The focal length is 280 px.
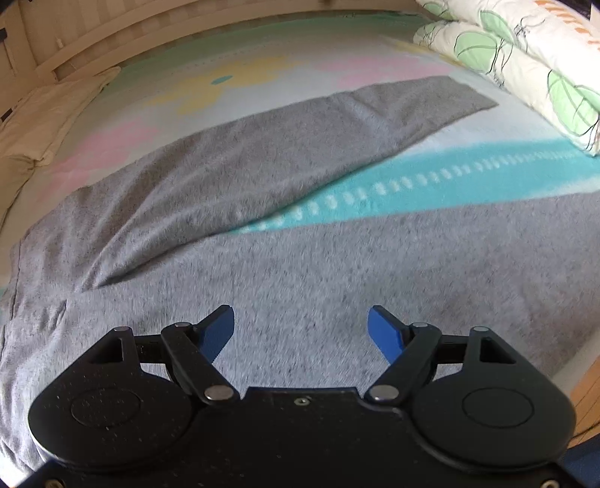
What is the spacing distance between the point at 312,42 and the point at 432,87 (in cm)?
42.3

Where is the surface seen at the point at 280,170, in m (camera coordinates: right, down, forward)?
(-0.024, -0.083, 0.287)

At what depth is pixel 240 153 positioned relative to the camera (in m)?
0.312

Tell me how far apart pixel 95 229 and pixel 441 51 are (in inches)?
32.31

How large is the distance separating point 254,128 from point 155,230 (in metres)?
0.199

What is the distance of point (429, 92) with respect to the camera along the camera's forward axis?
1.233 ft

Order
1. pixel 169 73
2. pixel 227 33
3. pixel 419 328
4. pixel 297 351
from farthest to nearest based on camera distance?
pixel 227 33, pixel 169 73, pixel 297 351, pixel 419 328

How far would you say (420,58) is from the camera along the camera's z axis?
0.521m

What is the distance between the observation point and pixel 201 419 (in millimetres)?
51

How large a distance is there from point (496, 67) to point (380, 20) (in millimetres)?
756

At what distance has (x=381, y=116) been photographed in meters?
0.328

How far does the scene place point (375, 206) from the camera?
248 mm

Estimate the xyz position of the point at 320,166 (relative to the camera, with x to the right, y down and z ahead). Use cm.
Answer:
(1.7, -8.5, 28.1)

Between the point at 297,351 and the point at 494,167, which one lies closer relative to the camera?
the point at 297,351

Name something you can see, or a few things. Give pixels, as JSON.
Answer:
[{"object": "folded floral quilt", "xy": [525, 56]}, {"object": "cream pillow", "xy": [41, 120]}]

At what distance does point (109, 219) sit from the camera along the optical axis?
0.254 metres

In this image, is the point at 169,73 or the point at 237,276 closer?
the point at 237,276

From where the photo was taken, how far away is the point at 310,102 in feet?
1.225
